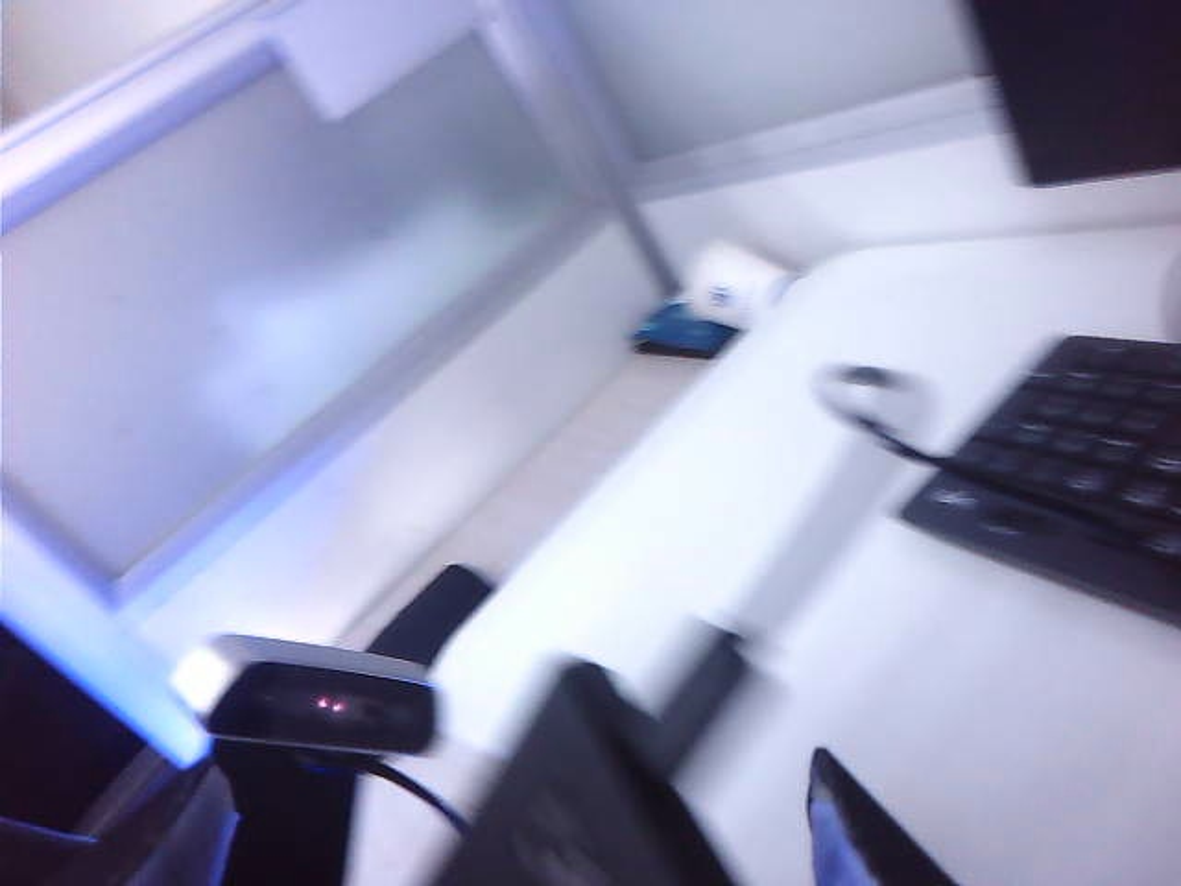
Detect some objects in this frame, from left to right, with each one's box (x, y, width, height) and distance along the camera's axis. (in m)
- white paper roll: [681, 242, 116, 87], 0.718 m
- black keyboard: [902, 336, 279, 288], 0.355 m
- black monitor: [971, 0, 210, 185], 0.382 m

